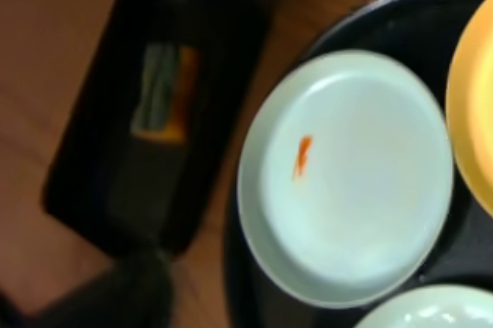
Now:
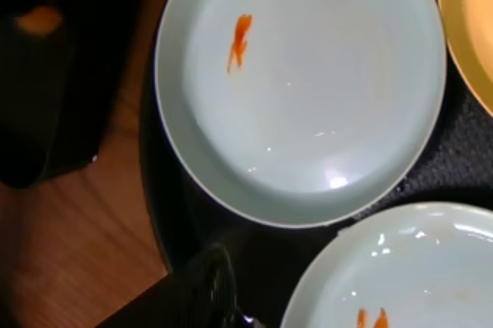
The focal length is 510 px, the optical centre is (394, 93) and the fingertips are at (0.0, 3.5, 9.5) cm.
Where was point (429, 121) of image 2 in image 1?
[441, 218]
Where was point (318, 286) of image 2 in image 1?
out of view
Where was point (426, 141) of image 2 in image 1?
[438, 234]
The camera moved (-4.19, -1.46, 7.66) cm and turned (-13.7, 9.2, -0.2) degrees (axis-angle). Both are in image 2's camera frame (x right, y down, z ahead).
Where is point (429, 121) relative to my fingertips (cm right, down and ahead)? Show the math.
In image 1: (441, 218)
Lens distortion: small
Corrected for the turn = (441, 218) rotated by (13.7, -9.2, 0.2) degrees = (358, 93)
Disparity in x = 358 - 429 = -71 px
Pixels from centre = 358 - 394 = -36 px
Depth = (focal length × move right - pixels from centre × move ahead) / disparity = (510 × (-4.19) - (-36) × 7.66) / (-71) = (-2136.9 - (-275.76)) / (-71) = -1861.14 / (-71) = 26.2 cm
Right of the camera = (x - centre x) × depth / focal length = (429 - 394) × 26.2 / 510 = 1.8 cm
Down from the camera = (y - centre y) × depth / focal length = (121 - 93) × 26.2 / 510 = 1.4 cm
From the fingertips = (right, down, depth) - fingertips = (1.8, 1.4, 26.2) - (0.0, 3.5, 9.5) = (1.8, -2.1, 16.7) cm
Between the fingers? no
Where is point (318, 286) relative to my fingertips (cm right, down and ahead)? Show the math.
In image 1: out of view, so can't triangulate
Depth ≈ 28.7 cm
Right of the camera = (x - centre x) × depth / focal length = (318 - 394) × 28.7 / 510 = -4.3 cm
Down from the camera = (y - centre y) × depth / focal length = (286 - 93) × 28.7 / 510 = 10.9 cm
From the fingertips = (right, down, depth) - fingertips = (-4.3, 10.9, 28.7) - (0.0, 3.5, 9.5) = (-4.3, 7.4, 19.2) cm
Between the fingers? no
